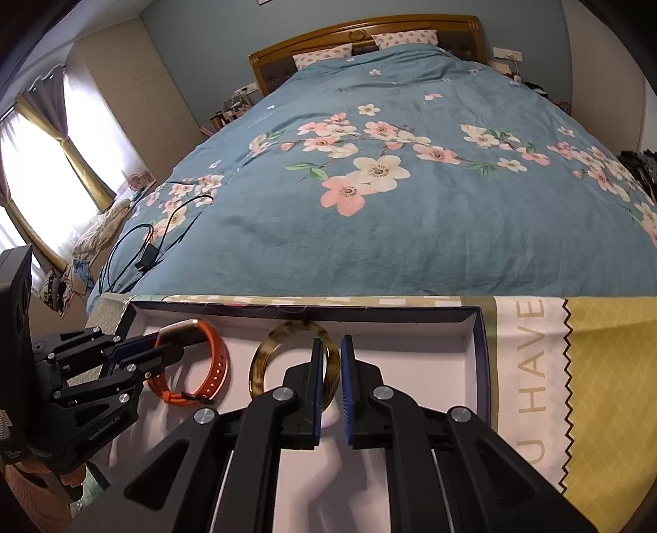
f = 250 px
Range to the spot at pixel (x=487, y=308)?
I'd say 5.1 in.

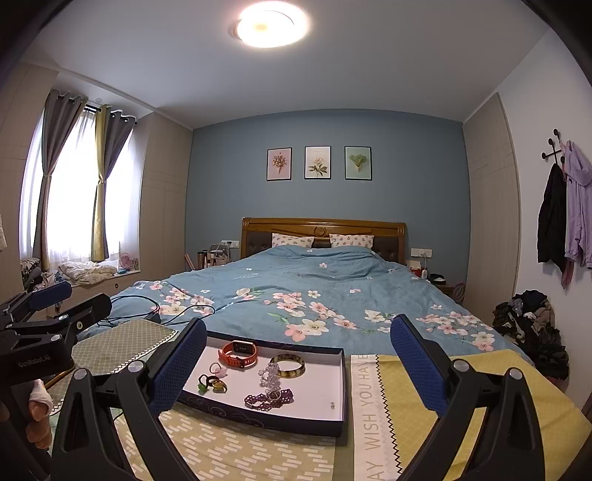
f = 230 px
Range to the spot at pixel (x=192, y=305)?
I'd say 37.0 in.

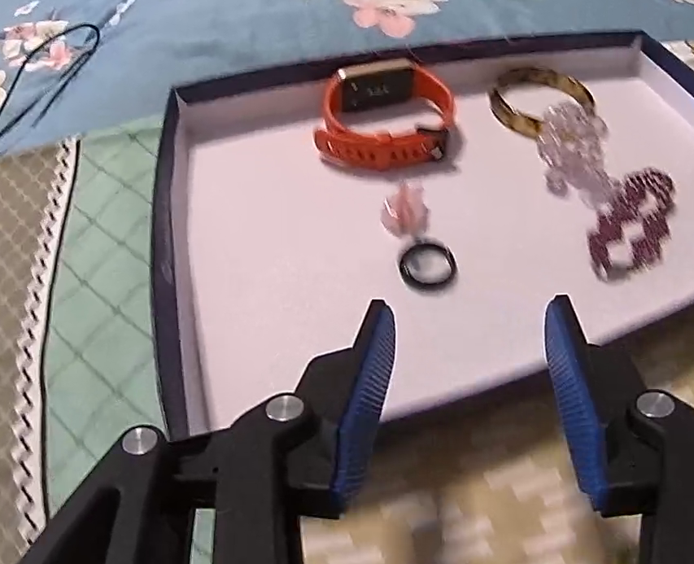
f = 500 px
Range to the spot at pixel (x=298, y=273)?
I'd say 7.9 in.

